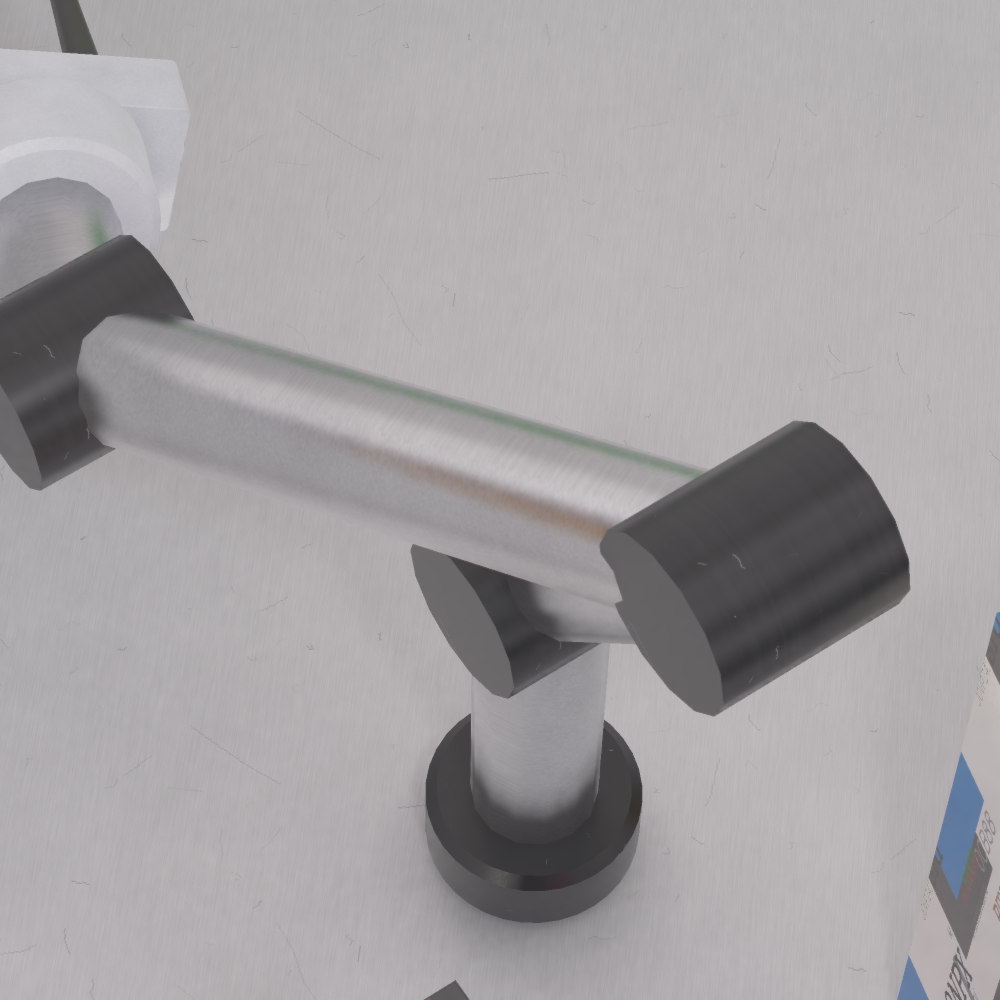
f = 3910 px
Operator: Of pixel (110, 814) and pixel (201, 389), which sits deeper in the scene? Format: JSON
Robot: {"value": "pixel (110, 814)"}
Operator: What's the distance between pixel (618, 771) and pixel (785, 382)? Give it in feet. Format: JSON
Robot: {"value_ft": 0.7}
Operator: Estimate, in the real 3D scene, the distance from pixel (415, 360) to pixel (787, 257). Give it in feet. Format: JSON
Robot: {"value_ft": 0.5}
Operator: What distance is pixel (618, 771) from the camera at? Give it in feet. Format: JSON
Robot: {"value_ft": 4.5}
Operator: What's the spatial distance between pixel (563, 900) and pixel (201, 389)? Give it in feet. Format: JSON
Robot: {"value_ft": 0.9}
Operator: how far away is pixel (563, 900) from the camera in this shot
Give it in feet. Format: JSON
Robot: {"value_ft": 4.5}
